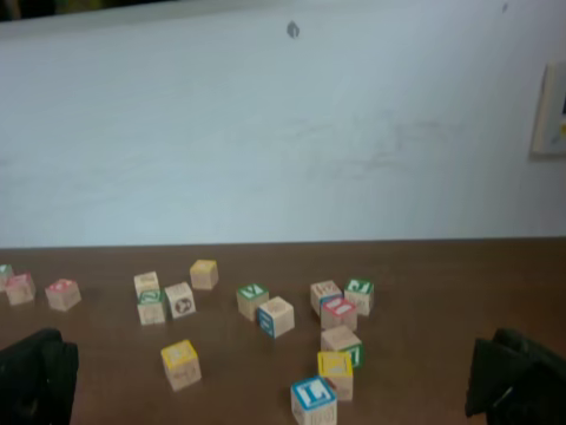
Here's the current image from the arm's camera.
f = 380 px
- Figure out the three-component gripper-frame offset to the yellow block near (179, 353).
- Roughly 7.7 cm to the left, 22.1 cm down and 22.1 cm forward.
